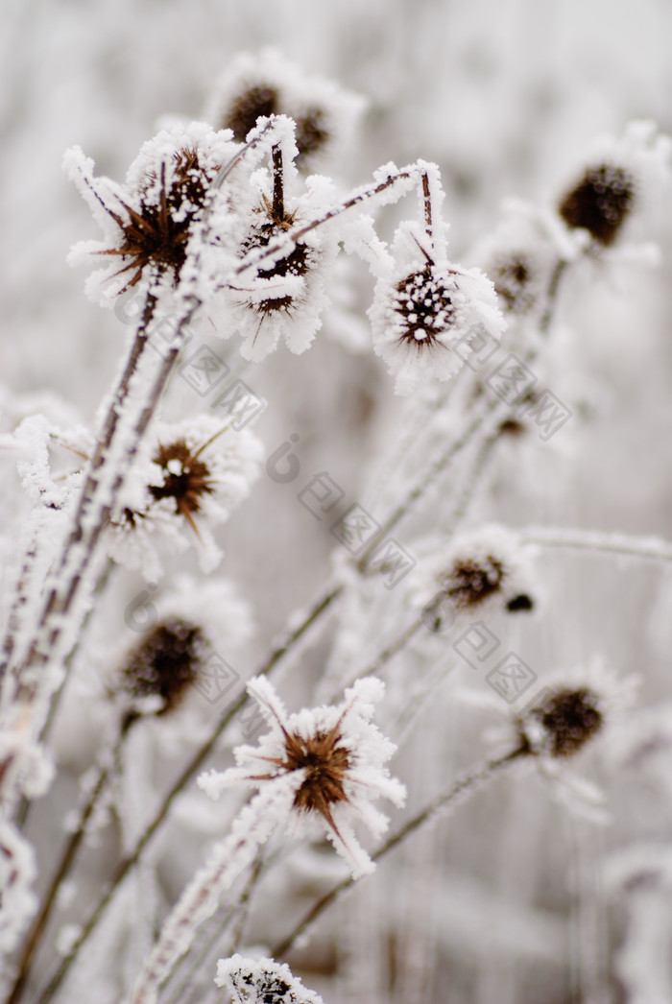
<question>Depth of point (288, 764) from the viewer?</question>
<answer>156 millimetres.</answer>
<question>camera to the out-of-focus flower head @ (149, 206) distance pls</question>
<answer>164 millimetres.</answer>
<question>Tell me how far into the scene the curved stem @ (404, 833) sits, measured from the camera.</question>
<answer>212 millimetres.</answer>
<question>If I'm looking through this camera, how far away is the frost-covered flower head @ (282, 268)?</question>
<answer>169 millimetres.</answer>
<question>What's nearer the camera in this picture, point (617, 156) or the seed head cluster @ (161, 218)?</question>
<answer>The seed head cluster @ (161, 218).</answer>
